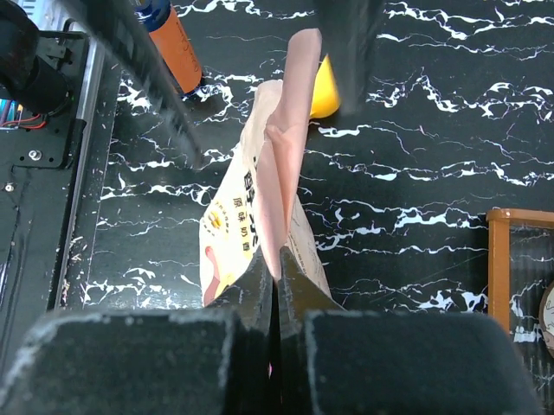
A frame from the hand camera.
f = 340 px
Give the 3D distance separating pixel (396, 98) and pixel (160, 320). (in cm) 46.8
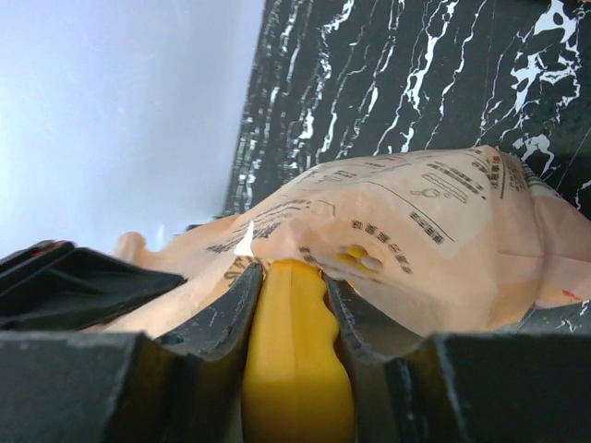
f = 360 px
Give the 3D distance separating pixel (200, 43) and pixel (572, 261). (in cm) 63.6
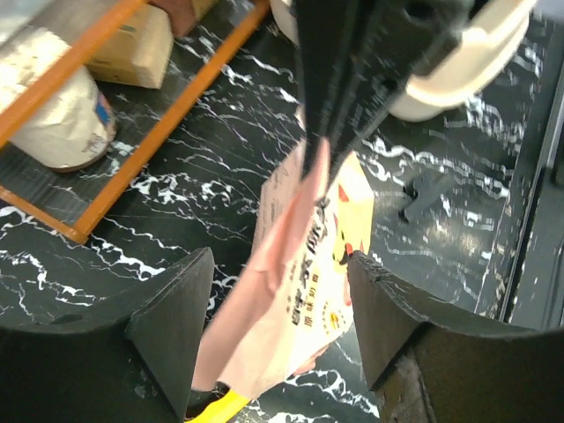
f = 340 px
Give the 3D distance separating pixel (27, 72) and pixel (103, 128). (in cm) 10.1
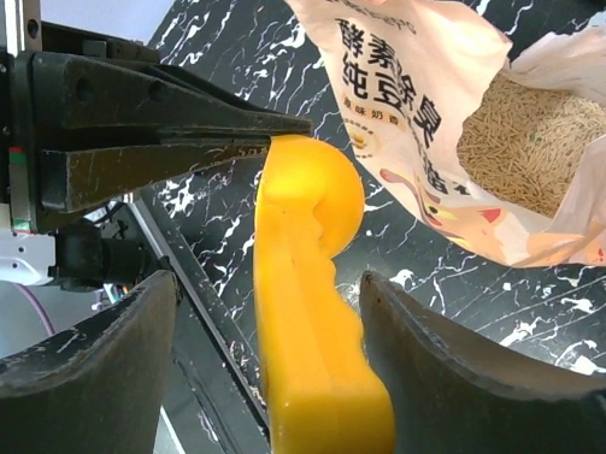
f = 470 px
Give the 3D distance separating pixel (521, 24) and pixel (430, 326). (in cm) 41.8
